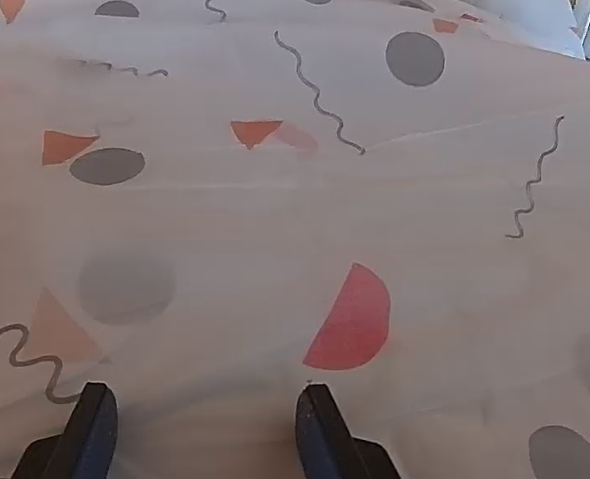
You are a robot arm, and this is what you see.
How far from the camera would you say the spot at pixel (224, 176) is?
Approximately 19.5cm.
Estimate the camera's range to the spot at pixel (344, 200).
Approximately 19.4cm.
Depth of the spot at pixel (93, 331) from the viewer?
Approximately 13.1cm.
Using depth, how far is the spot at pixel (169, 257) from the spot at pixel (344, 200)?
Approximately 7.2cm.
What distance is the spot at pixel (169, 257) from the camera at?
Approximately 15.7cm.
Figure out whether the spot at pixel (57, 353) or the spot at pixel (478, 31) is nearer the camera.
The spot at pixel (57, 353).
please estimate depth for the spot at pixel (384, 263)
Approximately 17.1cm.
